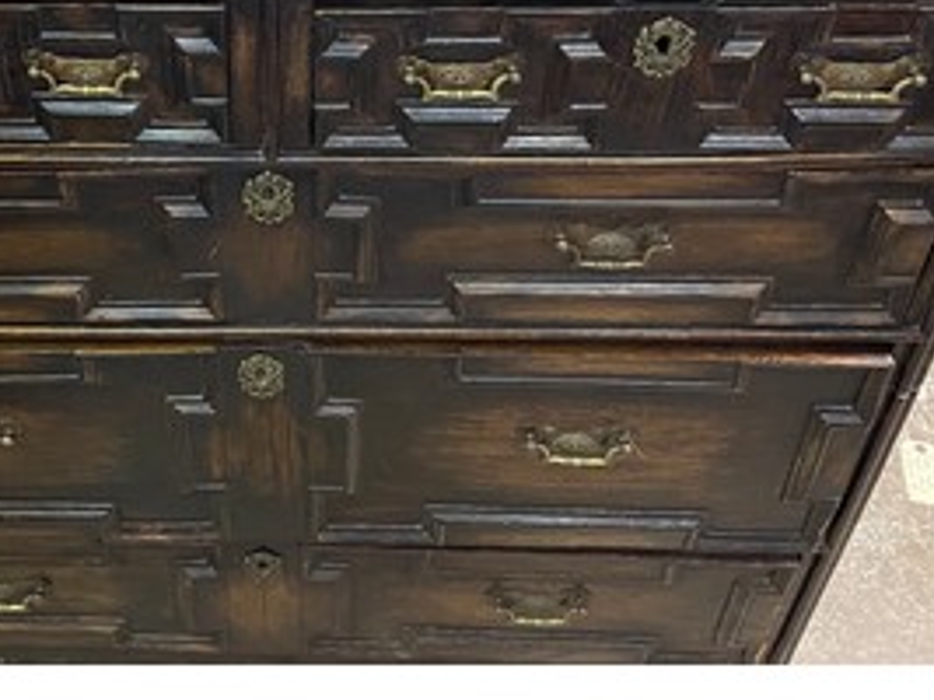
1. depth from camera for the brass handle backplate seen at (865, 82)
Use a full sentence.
Looking through the camera, the brass handle backplate seen at (865, 82) is about 111.9 centimeters away.
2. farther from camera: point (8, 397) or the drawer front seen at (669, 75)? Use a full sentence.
Comparing point (8, 397) with the drawer front seen at (669, 75), the object at greater depth is point (8, 397).
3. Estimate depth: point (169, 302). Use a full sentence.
The estimated depth of point (169, 302) from the camera is 123.4 centimeters.
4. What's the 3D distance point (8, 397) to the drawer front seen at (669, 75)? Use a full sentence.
The drawer front seen at (669, 75) lies at a distance from point (8, 397) of about 52.0 centimeters.
